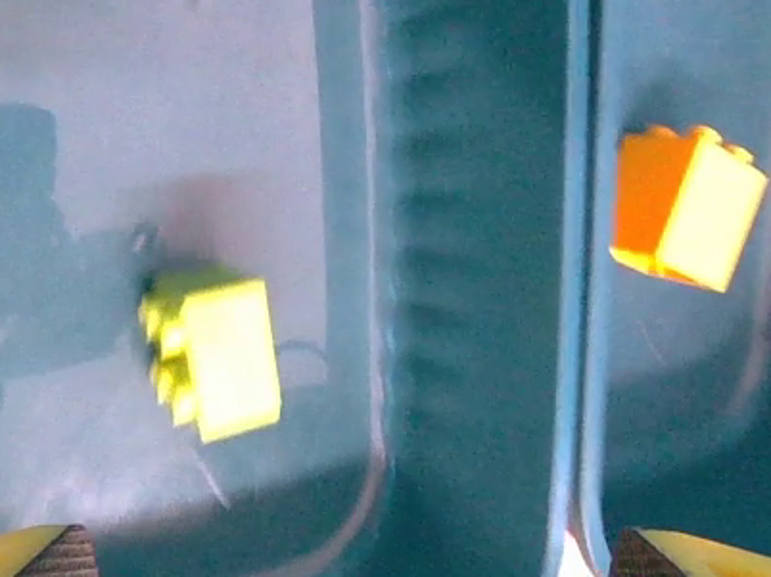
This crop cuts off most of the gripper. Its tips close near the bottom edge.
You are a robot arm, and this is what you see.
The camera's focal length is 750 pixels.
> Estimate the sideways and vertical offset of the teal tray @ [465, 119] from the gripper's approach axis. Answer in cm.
Right 2.7cm, up 2.7cm.
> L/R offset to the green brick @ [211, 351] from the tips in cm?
Left 3.1cm.
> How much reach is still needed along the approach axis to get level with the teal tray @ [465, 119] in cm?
11.5cm.
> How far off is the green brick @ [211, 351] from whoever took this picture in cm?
16.5cm.
